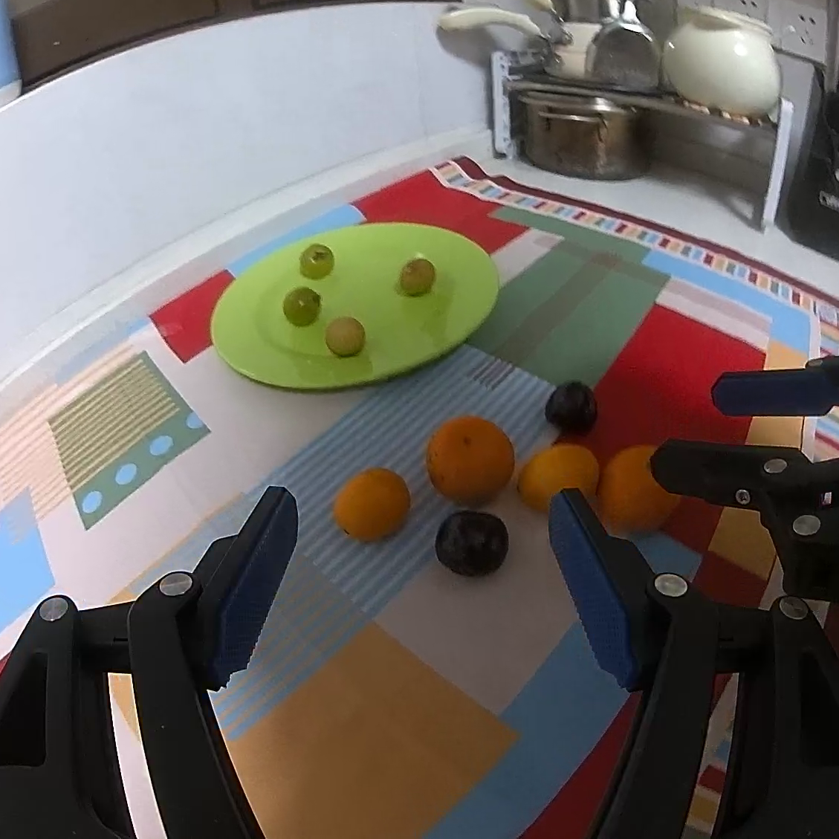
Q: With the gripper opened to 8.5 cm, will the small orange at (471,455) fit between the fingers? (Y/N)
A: Y
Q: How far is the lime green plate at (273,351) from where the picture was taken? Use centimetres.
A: 30.4 cm
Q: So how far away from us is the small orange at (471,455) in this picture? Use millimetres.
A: 198 mm
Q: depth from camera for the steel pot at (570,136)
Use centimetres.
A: 51.2 cm
